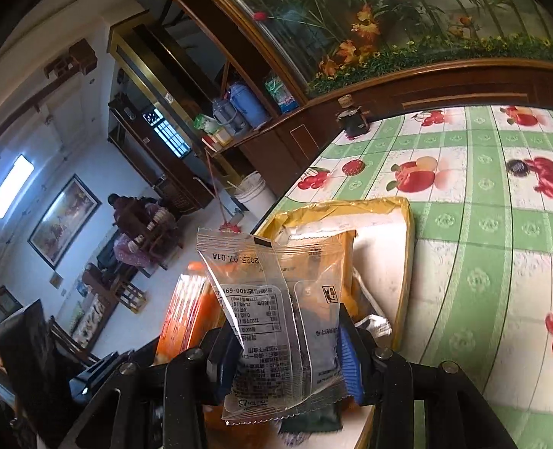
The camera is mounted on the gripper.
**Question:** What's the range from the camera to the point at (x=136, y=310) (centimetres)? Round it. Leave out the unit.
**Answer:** 259

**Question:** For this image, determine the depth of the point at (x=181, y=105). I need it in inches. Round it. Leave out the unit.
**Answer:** 69

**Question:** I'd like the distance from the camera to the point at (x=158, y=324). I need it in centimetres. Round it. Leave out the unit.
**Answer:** 201

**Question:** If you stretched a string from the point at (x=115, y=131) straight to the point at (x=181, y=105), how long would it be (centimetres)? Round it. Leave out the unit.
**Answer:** 298

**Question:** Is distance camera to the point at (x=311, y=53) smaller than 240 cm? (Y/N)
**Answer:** Y

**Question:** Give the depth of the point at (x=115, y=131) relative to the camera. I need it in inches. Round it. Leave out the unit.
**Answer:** 138

